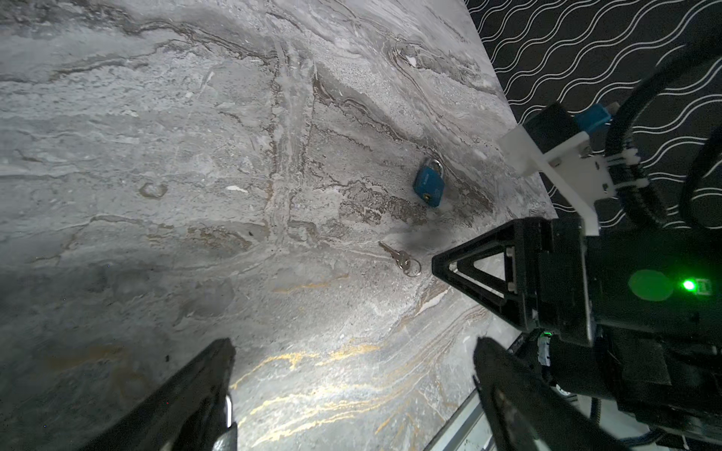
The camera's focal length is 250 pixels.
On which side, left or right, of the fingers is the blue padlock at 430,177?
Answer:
Pretty sure it's right.
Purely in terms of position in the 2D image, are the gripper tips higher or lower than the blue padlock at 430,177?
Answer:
In the 2D image, the gripper tips appear lower than the blue padlock at 430,177.
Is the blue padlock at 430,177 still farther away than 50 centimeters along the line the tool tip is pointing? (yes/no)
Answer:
No.
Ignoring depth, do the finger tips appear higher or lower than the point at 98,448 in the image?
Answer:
In the image, the finger tips appear higher than the point at 98,448.
